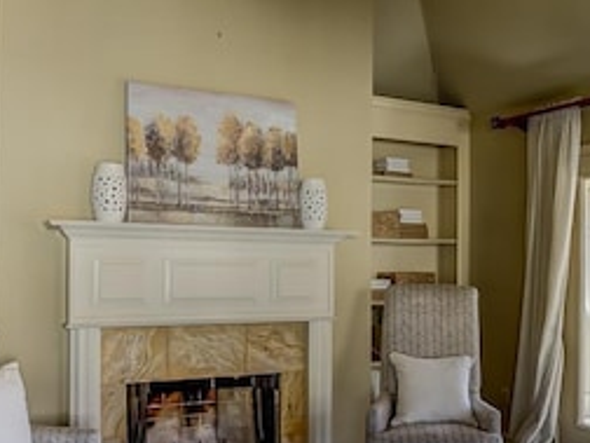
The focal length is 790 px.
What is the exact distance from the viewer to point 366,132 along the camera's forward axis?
496 centimetres

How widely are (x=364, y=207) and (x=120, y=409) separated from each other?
187 centimetres

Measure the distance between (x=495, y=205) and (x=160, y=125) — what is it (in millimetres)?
2394

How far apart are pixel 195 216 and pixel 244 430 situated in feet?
4.13

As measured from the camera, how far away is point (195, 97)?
4.46m

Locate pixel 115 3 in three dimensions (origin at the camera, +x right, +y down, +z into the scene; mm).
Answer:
(-913, -1111, 4353)

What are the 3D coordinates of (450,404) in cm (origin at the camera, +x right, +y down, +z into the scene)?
(83, 98, 407)

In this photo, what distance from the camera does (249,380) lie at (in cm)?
453

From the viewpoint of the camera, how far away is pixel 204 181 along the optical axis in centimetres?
441

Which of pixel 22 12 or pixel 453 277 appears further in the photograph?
pixel 453 277

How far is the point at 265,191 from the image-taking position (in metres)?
4.55

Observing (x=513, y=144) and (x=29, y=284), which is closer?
(x=29, y=284)

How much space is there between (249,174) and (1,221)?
4.29 ft

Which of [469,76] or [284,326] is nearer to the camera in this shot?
[284,326]

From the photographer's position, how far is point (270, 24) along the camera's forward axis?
15.6 feet

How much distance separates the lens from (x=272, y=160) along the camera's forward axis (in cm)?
459

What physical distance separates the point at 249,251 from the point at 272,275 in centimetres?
19

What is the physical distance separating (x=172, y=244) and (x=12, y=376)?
1149 millimetres

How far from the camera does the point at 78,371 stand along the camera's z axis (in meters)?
3.97

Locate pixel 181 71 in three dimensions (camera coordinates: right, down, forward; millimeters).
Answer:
(-603, -799, 4490)

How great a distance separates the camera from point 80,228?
3986 mm
